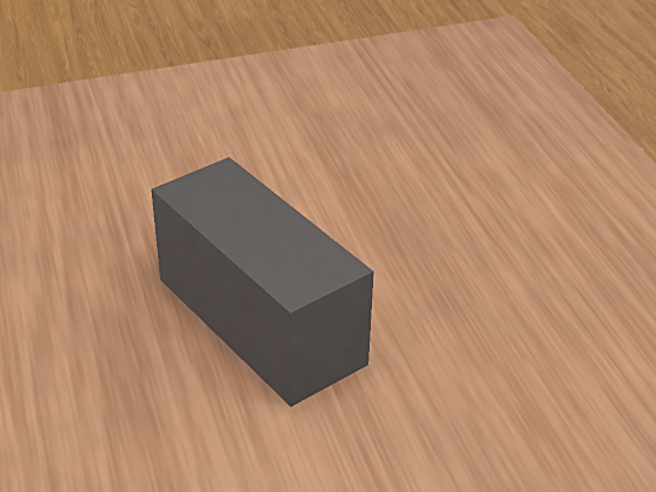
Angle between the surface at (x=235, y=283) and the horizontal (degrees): 90°
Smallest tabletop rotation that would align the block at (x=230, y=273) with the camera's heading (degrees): 39°
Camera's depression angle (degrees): 38°
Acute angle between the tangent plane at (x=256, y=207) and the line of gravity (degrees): 90°
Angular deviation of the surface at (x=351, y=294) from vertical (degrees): 0°
